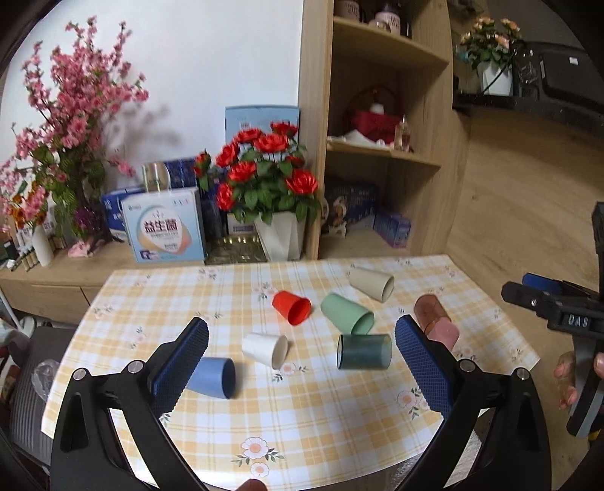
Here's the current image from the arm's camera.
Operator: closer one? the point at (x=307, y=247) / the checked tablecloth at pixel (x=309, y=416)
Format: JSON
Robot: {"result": "checked tablecloth at pixel (x=309, y=416)"}
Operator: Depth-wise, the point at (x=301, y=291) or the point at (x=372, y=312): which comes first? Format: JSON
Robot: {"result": "point at (x=372, y=312)"}
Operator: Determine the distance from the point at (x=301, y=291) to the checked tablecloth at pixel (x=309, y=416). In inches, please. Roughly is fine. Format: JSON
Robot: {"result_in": 13}
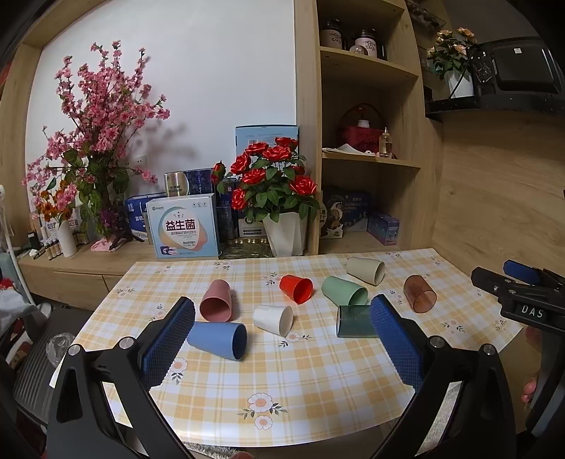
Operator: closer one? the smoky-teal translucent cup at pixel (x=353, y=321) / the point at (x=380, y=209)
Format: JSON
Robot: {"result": "smoky-teal translucent cup at pixel (x=353, y=321)"}
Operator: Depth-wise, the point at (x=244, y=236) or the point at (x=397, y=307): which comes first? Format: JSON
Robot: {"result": "point at (x=397, y=307)"}
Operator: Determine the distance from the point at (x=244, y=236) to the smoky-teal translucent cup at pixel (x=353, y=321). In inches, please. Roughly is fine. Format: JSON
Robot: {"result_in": 27}
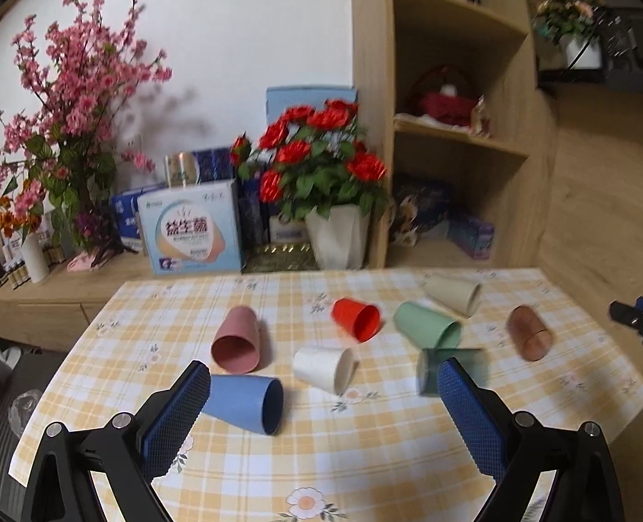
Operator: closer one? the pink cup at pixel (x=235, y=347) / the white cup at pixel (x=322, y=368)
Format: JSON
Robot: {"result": "white cup"}
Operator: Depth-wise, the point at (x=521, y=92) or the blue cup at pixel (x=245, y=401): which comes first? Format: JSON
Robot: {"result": "blue cup at pixel (x=245, y=401)"}
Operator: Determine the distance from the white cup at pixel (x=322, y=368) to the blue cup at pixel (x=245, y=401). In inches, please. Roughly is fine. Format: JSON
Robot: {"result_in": 4}
